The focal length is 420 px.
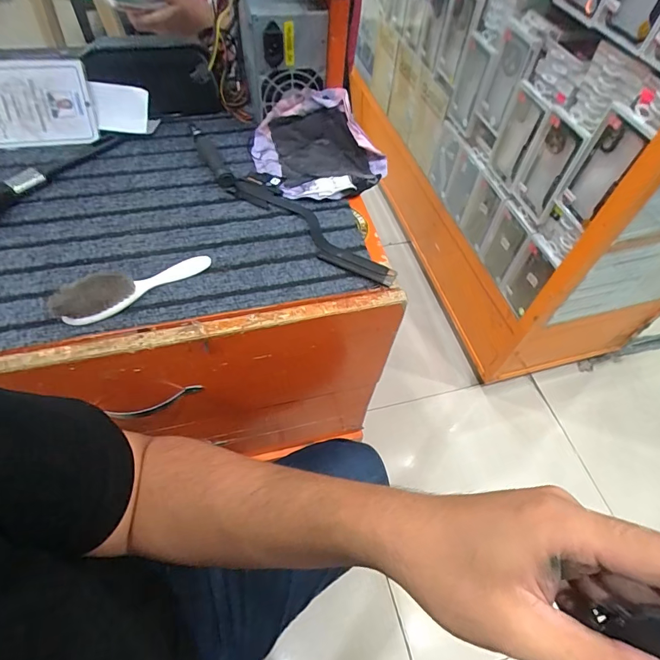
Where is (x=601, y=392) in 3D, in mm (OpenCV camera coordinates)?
(834, 191, 1286)

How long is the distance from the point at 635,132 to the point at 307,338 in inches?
23.75

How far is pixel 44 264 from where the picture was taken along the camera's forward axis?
0.43 metres

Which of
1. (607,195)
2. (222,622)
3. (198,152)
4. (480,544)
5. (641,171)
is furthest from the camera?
(607,195)

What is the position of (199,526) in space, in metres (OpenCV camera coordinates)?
(-0.090, 0.135, 0.287)

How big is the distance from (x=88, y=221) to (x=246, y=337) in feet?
0.77

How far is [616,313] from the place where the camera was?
3.432 feet

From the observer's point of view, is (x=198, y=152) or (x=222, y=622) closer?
(x=222, y=622)

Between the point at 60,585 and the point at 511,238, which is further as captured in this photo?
the point at 511,238

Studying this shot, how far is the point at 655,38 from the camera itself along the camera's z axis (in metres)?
0.57

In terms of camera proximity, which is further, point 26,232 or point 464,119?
point 464,119

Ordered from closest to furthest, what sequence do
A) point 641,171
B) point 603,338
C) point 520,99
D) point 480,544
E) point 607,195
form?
point 480,544 < point 641,171 < point 607,195 < point 520,99 < point 603,338

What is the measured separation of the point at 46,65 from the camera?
51.2 centimetres

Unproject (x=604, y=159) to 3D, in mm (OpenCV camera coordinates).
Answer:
(457, -285, 697)

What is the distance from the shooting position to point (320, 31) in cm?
46.4

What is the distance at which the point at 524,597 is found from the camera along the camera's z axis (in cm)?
17.1

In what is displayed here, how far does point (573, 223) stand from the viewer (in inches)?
31.49

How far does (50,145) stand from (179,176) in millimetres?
170

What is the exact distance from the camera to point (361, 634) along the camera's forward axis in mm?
881

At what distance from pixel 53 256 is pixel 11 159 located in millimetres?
191

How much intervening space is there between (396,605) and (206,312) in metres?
0.87

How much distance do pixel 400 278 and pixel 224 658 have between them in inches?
47.73

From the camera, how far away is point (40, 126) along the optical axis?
1.739 ft
